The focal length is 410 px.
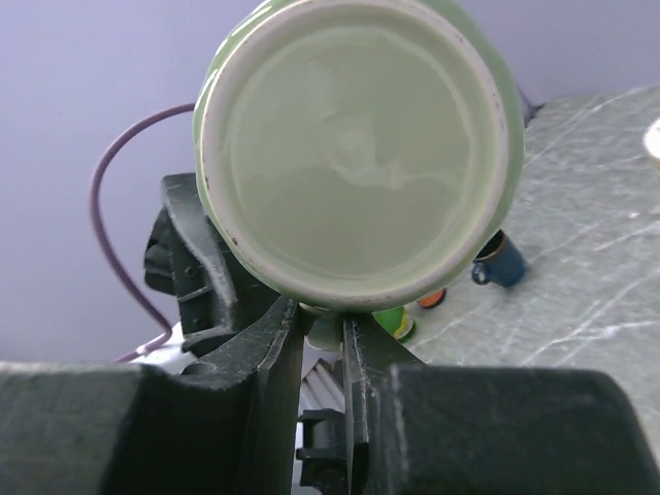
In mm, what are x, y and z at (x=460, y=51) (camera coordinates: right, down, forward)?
(25, -40, 82)

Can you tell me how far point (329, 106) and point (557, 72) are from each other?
894mm

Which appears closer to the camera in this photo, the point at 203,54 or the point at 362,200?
the point at 362,200

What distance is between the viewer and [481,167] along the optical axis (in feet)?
0.292

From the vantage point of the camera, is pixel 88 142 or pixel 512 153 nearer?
pixel 512 153

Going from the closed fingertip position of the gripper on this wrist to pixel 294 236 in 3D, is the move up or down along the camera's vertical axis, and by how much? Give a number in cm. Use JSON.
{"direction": "up", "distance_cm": 2.1}

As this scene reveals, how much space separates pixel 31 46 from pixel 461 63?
690 millimetres

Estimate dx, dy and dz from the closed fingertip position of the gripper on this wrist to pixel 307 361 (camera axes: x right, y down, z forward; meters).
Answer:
(-0.057, 0.224, 0.698)

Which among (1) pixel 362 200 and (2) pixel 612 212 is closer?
(1) pixel 362 200

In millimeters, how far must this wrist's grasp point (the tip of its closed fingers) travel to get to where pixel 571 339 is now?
474

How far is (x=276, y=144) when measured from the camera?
8.9cm

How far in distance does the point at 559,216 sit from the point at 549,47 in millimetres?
352

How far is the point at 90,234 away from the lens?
635 mm

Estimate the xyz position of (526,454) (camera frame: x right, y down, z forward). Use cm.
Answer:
(1.4, 1.5, 3.0)

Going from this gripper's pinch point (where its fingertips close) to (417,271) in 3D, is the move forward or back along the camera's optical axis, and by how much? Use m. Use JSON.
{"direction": "back", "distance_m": 0.052}

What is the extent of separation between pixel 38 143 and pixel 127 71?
0.166m

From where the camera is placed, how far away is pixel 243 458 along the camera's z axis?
2.43 inches

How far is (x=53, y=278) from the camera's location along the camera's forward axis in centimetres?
62.9

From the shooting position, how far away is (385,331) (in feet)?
0.323

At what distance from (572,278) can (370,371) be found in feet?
1.907

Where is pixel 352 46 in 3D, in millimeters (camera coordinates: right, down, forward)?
(3, -41, 83)

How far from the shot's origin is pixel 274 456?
0.252 ft

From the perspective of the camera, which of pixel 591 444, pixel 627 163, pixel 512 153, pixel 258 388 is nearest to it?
pixel 591 444

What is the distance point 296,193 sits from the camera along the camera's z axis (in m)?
0.092

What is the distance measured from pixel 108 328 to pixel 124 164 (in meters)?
0.276

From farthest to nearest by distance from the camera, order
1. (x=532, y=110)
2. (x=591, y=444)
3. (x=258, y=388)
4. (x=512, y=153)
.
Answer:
(x=532, y=110) → (x=512, y=153) → (x=258, y=388) → (x=591, y=444)

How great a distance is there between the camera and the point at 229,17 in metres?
0.633
